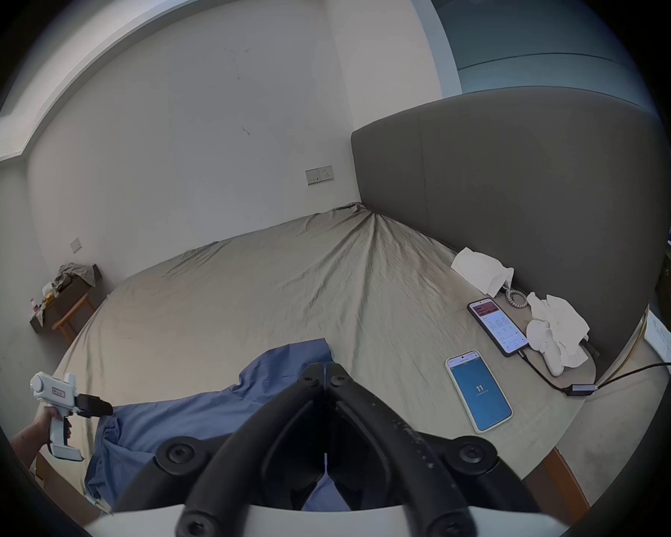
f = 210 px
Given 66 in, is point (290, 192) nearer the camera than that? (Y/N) Y
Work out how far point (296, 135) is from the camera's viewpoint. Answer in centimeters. 113.5 cm
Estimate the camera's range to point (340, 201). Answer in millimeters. 1399 mm
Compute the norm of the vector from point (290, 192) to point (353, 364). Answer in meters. 1.185 m
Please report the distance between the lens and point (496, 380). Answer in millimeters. 261 mm
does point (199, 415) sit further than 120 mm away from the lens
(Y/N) Y
